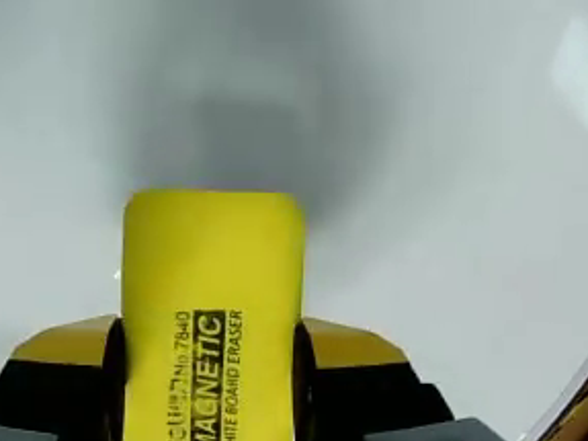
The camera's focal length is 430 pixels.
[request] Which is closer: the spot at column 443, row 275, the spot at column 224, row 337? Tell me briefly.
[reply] Should be the spot at column 224, row 337.
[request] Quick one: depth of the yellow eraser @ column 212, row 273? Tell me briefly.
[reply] I'd estimate 10.2 cm.
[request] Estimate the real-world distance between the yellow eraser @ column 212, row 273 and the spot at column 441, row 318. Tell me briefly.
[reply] They're about 13.3 cm apart.
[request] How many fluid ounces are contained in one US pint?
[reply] One US pint contains 16 US fluid ounces.
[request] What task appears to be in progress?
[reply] The gripper appears to be holding an item while moving it over or against a pale surface.
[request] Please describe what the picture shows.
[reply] A yellow magnetic whiteboard eraser is positioned between the black and yellow fingers of a gripper, in front of a smooth, pale grey surface.
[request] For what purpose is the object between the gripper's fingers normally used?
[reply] Wiping marks off a whiteboard
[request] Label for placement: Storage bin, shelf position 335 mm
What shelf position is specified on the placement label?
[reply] The label specifies a shelf position of 335 mm.
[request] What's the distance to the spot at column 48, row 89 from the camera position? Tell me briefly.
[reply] 14.2 cm, roughly.
